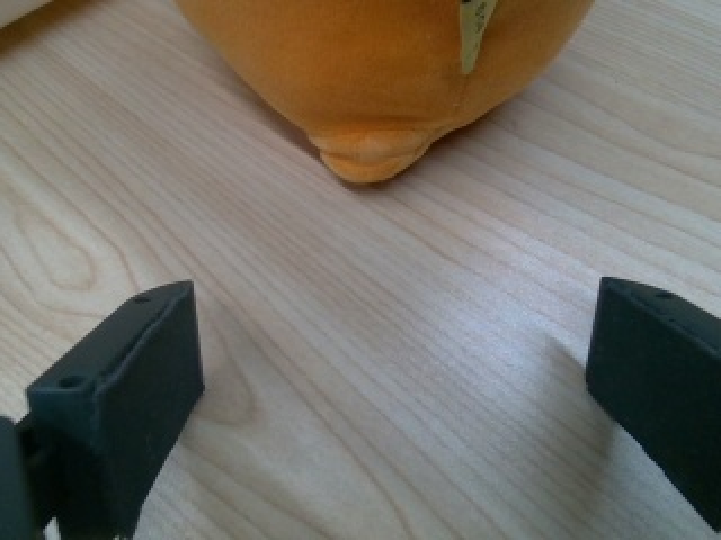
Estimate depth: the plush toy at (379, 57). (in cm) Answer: It's about 8.9 cm away.
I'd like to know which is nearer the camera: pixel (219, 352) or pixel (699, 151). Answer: Pixel (219, 352) is closer.
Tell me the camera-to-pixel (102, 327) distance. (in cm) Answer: About 6.9 cm from the camera.
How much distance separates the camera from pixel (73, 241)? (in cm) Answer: 11.6 cm or so.
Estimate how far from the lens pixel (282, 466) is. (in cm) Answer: The depth is 9.2 cm.
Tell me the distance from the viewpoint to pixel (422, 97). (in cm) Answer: Somewhere near 9.8 cm.
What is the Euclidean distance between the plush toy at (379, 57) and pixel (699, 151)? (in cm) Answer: Estimated: 9.7 cm.
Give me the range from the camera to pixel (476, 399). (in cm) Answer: The camera is 9.9 cm from pixel (476, 399).
